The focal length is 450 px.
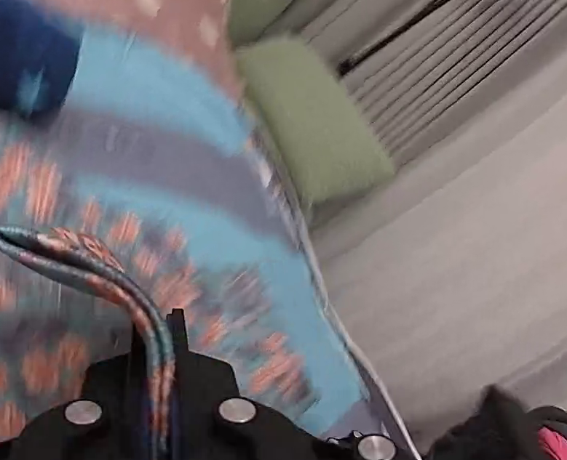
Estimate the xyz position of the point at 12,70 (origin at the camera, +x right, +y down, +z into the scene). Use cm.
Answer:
(-16.9, -10.4, 23.5)

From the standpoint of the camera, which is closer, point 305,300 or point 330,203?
point 305,300

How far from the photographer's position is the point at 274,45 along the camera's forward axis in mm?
1253

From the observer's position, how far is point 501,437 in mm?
208

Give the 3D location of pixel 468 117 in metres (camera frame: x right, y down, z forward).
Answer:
(0.535, -0.297, 1.156)

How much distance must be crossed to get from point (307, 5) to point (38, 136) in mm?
1350

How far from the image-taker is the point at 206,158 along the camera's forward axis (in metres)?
0.56

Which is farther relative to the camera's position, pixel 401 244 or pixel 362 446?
pixel 401 244

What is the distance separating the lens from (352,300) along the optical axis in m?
1.30

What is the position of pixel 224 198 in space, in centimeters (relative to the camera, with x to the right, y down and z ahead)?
(-6.6, -3.6, 50.2)

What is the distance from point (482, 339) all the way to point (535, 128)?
57.6 centimetres

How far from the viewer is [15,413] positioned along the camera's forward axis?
0.521 ft

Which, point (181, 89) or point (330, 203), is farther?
point (330, 203)

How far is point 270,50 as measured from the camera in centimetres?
124.0

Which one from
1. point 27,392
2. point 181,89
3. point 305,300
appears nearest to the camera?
point 27,392

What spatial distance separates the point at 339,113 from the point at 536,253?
66.2 cm

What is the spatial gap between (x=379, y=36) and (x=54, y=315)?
1.36 meters

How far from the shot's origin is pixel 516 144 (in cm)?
110.8

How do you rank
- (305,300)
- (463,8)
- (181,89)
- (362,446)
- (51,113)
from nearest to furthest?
(362,446) → (51,113) → (305,300) → (181,89) → (463,8)

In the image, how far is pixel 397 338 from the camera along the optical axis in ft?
4.03

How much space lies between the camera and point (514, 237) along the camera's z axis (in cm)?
110.0

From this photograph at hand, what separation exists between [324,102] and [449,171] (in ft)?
1.31

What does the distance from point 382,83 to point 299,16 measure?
1.292ft
